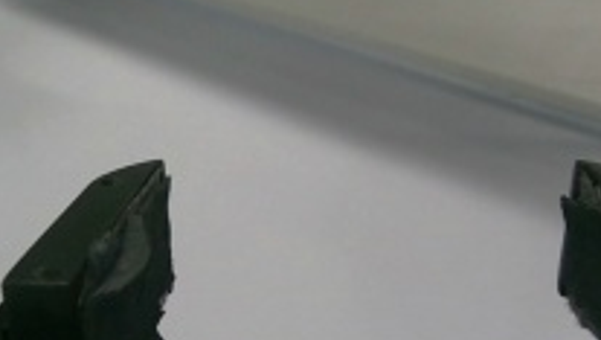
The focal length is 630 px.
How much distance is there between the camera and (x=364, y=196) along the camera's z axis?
0.253 metres

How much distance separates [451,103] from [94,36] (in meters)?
0.214

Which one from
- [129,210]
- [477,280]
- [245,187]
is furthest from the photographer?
[245,187]

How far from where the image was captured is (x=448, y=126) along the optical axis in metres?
0.257

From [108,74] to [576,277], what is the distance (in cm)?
29.5

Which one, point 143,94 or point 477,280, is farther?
point 143,94

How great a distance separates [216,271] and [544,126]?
14.2 centimetres

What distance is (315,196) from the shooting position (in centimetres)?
26.0

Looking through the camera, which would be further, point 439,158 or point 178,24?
point 178,24

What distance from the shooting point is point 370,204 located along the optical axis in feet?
0.820

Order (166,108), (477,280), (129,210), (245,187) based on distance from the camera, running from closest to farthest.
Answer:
(129,210) → (477,280) → (245,187) → (166,108)

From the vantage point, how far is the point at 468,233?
0.757 ft

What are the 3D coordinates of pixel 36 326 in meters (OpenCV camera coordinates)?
(-0.028, 0.017, 0.069)

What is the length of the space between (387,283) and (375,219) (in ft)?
0.089

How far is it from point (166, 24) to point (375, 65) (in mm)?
129

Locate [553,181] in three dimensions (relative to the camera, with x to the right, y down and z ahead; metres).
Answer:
(0.093, 0.004, 0.230)

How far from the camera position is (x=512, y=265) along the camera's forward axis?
0.219 m

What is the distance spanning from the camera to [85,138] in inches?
12.68

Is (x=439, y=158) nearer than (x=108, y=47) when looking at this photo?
Yes

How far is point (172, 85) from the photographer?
0.323 meters

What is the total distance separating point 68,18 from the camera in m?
0.382

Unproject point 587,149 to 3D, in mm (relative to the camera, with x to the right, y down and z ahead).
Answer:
(107, -8, 232)
